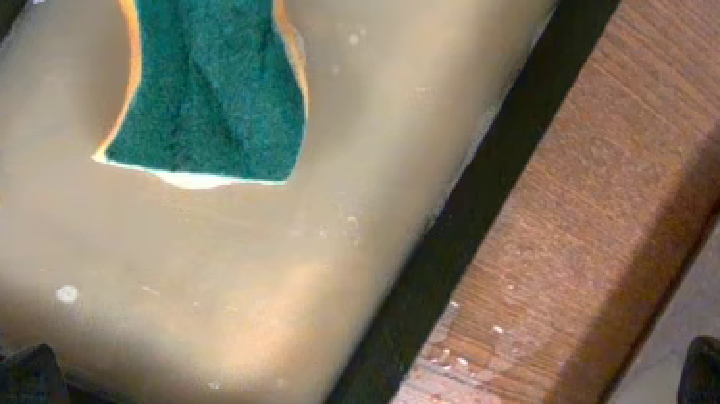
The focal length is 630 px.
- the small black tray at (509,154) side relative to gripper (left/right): right
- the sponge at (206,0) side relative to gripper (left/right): left
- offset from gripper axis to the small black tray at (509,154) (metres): right: 0.052 and down: 0.036
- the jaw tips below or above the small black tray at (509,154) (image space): below
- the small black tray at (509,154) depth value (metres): 0.246
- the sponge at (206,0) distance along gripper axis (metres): 0.136
